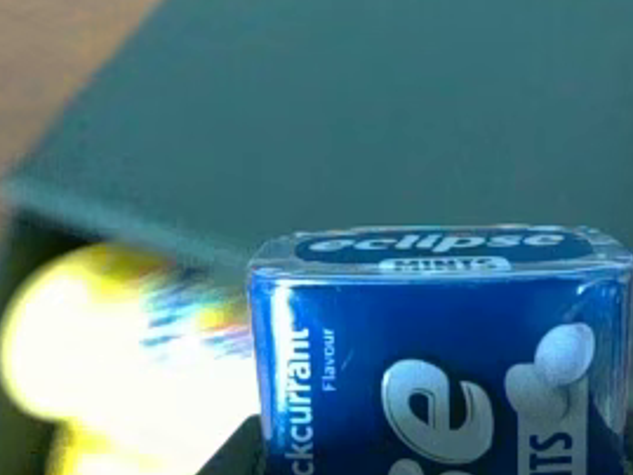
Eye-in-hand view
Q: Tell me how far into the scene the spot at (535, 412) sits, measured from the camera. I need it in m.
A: 0.073 m
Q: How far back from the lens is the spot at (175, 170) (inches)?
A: 9.3 in
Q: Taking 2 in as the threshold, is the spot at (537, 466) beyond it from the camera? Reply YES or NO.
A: YES
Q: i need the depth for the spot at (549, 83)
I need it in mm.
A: 274 mm
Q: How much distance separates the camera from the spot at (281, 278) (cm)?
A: 7.6 cm
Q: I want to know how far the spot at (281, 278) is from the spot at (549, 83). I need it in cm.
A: 22.6 cm
